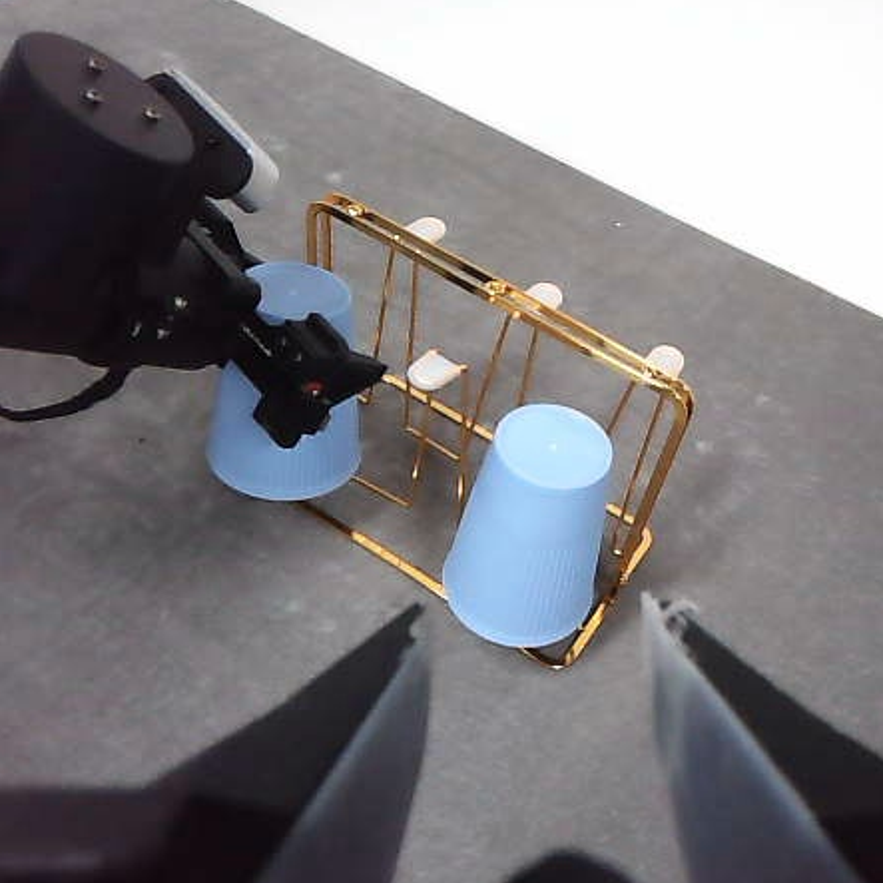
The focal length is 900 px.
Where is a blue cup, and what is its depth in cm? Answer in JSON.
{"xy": [521, 569], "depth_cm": 42.3}
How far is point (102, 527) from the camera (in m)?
0.498
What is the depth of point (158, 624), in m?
0.467
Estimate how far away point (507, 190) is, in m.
0.824
